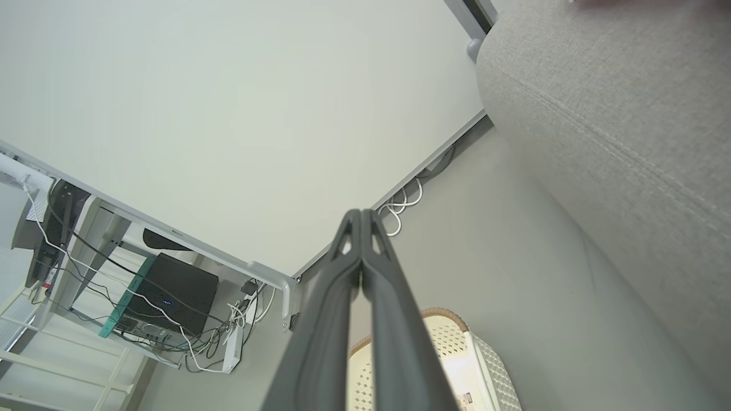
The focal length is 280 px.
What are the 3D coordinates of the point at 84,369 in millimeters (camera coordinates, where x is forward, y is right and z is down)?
(2220, -2353, 1401)

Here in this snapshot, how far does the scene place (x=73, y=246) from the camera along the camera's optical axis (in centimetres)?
97.3

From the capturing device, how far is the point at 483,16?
24.22 inches

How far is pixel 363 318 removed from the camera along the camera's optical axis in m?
0.74

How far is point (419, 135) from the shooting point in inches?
30.12

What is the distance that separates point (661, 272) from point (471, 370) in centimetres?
39.3

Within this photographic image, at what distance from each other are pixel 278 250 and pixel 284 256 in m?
0.03

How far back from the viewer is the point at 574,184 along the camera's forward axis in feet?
0.80

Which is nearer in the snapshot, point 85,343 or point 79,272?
point 79,272

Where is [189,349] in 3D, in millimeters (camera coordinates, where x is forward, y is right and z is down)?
(1800, -1136, 956)

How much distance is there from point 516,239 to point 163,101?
0.86 meters

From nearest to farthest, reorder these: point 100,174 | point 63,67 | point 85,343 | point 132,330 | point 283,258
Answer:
point 63,67, point 100,174, point 283,258, point 132,330, point 85,343

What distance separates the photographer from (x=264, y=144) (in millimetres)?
740

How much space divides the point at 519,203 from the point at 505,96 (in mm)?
343

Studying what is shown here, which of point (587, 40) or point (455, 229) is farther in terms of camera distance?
point (455, 229)

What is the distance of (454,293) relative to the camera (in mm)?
605

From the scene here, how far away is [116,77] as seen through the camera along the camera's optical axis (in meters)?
0.61

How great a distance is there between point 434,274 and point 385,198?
297 millimetres

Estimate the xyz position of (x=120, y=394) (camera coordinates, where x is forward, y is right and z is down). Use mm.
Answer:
(2309, -2111, 1664)

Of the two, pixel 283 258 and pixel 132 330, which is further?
pixel 132 330

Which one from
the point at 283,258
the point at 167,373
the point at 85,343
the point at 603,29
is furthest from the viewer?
the point at 85,343

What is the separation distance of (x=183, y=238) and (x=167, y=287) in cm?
127.0

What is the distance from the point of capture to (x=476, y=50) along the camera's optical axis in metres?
0.64
